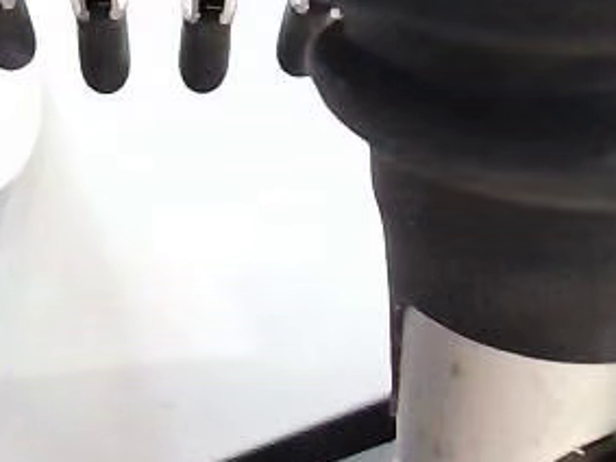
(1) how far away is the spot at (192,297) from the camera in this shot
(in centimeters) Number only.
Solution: 84.4
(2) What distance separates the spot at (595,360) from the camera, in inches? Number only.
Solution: 3.5
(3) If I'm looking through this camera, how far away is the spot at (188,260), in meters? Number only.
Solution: 0.852
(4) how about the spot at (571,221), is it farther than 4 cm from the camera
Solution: Yes.
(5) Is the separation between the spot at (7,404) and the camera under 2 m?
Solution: Yes.
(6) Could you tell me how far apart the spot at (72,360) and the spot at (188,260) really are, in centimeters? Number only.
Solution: 20.7
